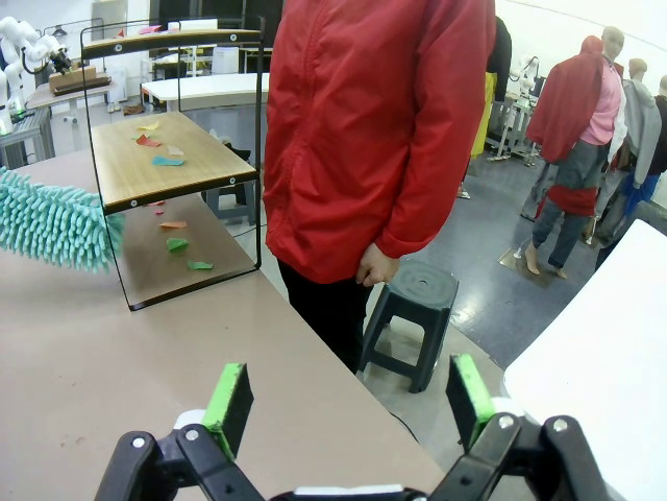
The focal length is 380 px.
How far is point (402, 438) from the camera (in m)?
0.362
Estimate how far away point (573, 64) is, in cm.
160.2
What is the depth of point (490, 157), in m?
4.199
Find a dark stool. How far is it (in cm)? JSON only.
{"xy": [420, 296], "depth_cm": 126.5}
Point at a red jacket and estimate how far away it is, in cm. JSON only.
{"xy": [373, 110], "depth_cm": 51.5}
